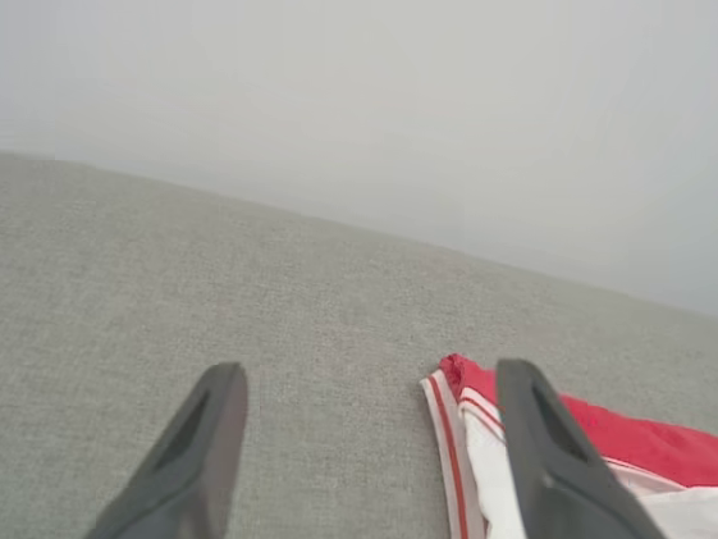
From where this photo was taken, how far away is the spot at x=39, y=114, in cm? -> The camera is 63.0cm from the spot at x=39, y=114.
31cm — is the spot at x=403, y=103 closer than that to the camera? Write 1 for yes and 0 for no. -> 0
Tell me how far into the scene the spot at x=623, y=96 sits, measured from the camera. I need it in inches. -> It's about 24.1in away.
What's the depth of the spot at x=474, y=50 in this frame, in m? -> Somewhere near 0.593m.
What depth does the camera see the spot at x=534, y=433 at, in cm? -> 8.5cm, roughly.
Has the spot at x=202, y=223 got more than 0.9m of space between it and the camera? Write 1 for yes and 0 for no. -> 0
